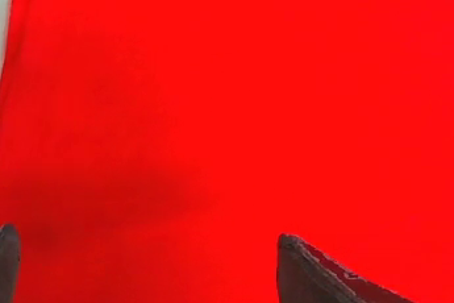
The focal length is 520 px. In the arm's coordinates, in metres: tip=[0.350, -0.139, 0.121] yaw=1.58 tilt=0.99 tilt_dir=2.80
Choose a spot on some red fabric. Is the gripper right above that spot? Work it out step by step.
Red fabric: pixel (333, 54)
Spot straight below the gripper: (47, 222)
Error right in the image: about 0.180 m
Error up in the image: about 0.104 m
Image right, in the arm's axes = (cos(yaw), sin(yaw)) = (cos(1.58), sin(1.58)) = (-0.009, 1.000)
Image up, in the arm's axes = (-sin(yaw), cos(yaw)) = (-1.000, -0.009)
Move = error right * image right + error up * image up = 0.180 * (-0.009, 1.000) + 0.104 * (-1.000, -0.009) = (-0.106, 0.179) m
Goal = tip + move = (0.350, -0.139) + (-0.106, 0.179) = (0.244, 0.040) m
Length of the move = sqrt((-0.106)^2 + 0.179^2) = 0.208 m
Lined up (within 0.02 m)? 0.208 >= 0.02, so no
